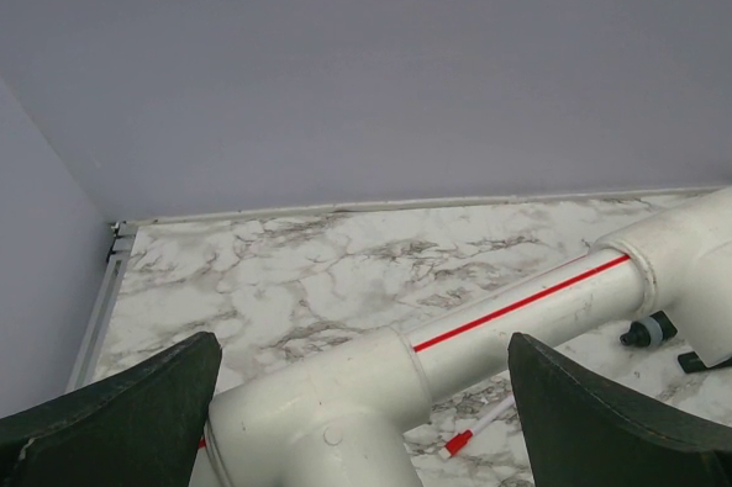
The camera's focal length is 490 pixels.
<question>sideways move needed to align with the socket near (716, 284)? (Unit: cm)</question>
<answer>11.9 cm to the right</answer>
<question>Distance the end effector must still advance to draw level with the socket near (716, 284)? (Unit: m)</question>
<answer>0.023 m</answer>
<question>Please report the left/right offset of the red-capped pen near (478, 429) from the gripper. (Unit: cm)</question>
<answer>10.7 cm to the right</answer>
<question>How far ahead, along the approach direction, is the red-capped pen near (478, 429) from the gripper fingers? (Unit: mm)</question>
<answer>134 mm</answer>
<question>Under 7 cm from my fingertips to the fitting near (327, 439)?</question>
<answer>yes</answer>
